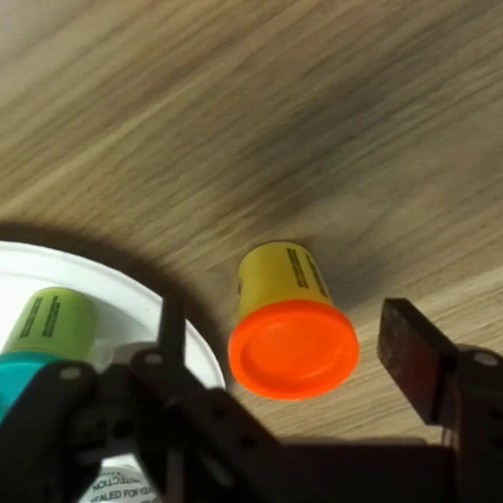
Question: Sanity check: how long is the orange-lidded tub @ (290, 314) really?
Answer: 6.8 centimeters

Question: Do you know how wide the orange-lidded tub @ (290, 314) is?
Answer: 4.3 centimeters

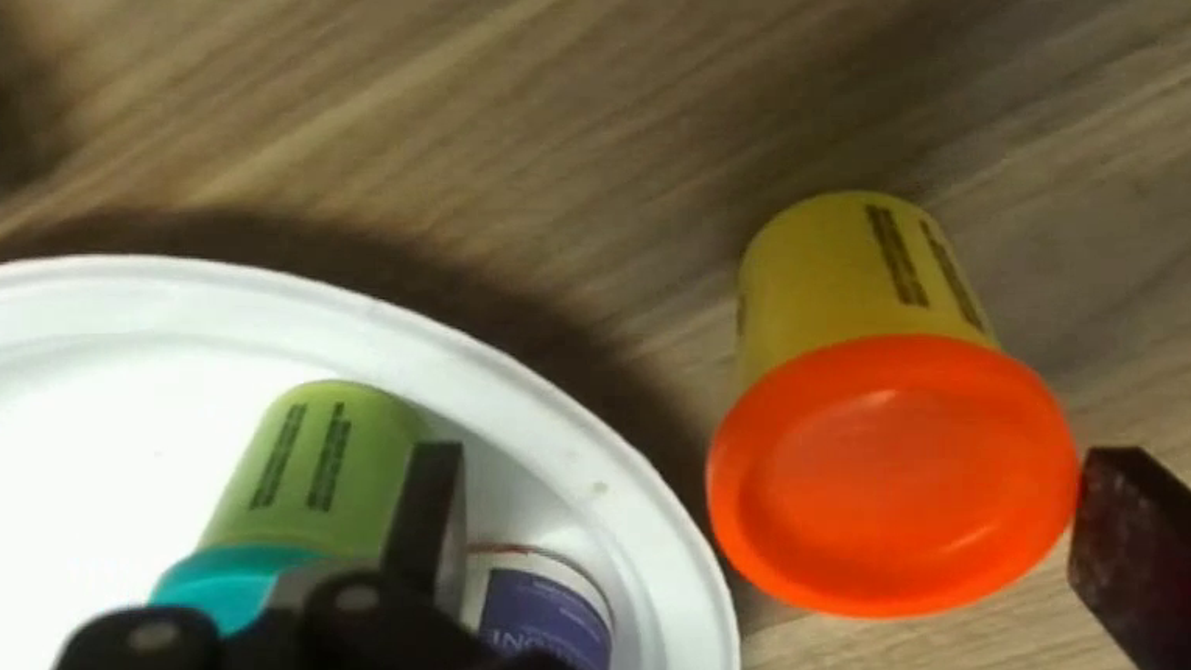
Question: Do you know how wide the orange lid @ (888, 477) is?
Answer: 5.0 centimeters

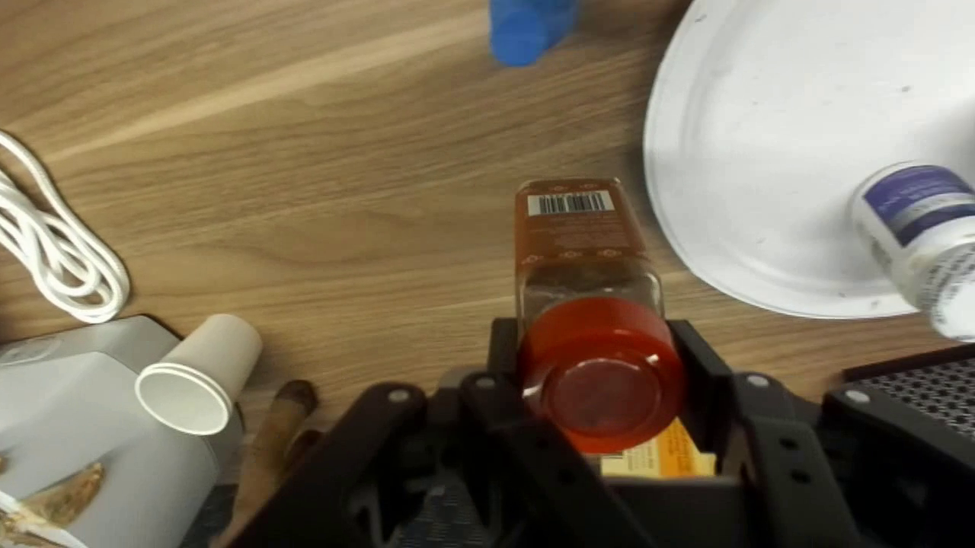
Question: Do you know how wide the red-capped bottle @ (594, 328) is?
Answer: 4.0 centimeters

